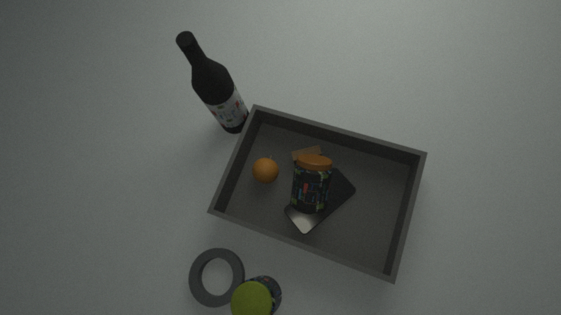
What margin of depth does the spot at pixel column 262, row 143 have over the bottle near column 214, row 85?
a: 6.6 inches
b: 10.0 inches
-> a
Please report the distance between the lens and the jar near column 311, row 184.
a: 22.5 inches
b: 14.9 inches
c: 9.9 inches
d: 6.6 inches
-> a
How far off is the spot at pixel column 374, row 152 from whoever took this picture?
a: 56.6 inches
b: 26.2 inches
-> b
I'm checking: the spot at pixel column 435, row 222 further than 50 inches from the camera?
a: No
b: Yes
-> a
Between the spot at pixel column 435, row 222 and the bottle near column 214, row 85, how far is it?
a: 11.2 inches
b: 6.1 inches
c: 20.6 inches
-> c
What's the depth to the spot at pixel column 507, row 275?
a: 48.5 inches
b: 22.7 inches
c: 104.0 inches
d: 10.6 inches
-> b
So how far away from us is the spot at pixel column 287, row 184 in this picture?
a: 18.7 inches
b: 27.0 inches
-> b
